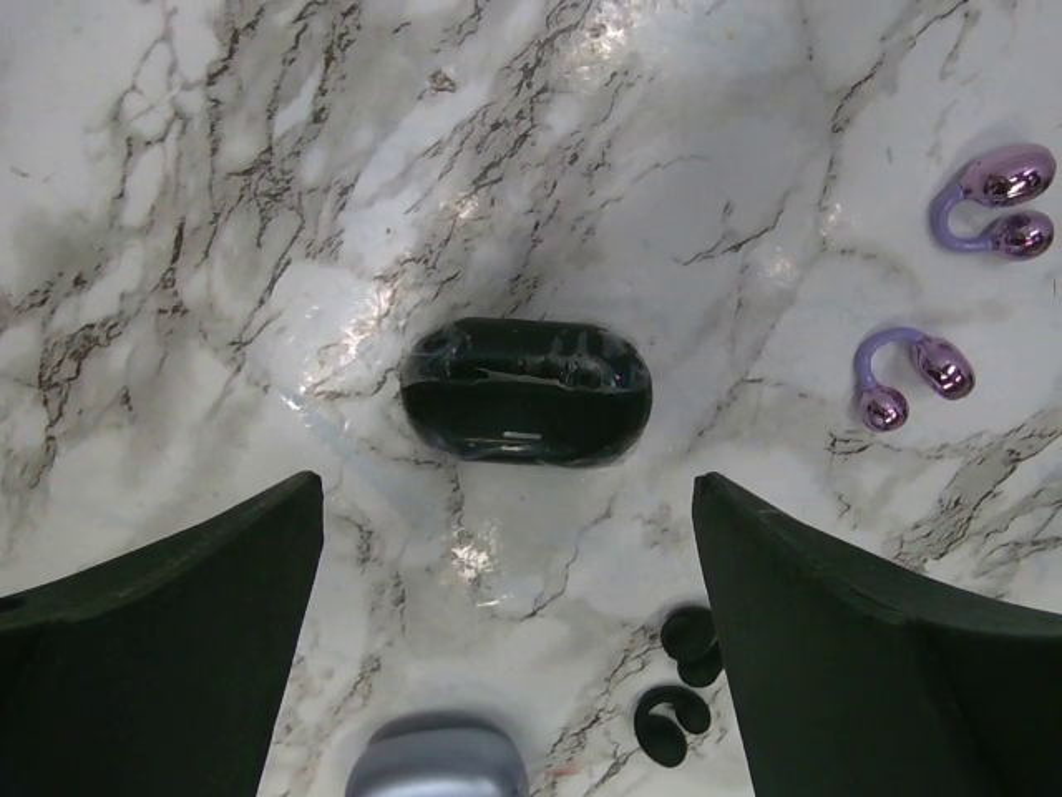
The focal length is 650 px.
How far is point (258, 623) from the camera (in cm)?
11.4
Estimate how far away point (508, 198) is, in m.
0.172
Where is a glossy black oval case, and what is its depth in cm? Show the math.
Pixel: (503, 391)
Opposite edges: (401, 383), (651, 399)
Span in pixels = sqrt((651 - 401)^2 + (399 - 383)^2) = 251 px
Actual span: about 6.5 cm
Depth = focal length * actual span / span in pixels = 650 * 6.5 / 251 = 16.8 cm
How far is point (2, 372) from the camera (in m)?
0.194
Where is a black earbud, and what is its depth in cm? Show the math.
Pixel: (657, 734)
Opposite edges: (645, 751), (691, 692)
Span in pixels = sqrt((691 - 645)^2 + (751 - 692)^2) = 75 px
Actual span: about 2.5 cm
Depth = focal length * actual span / span in pixels = 650 * 2.5 / 75 = 21.7 cm
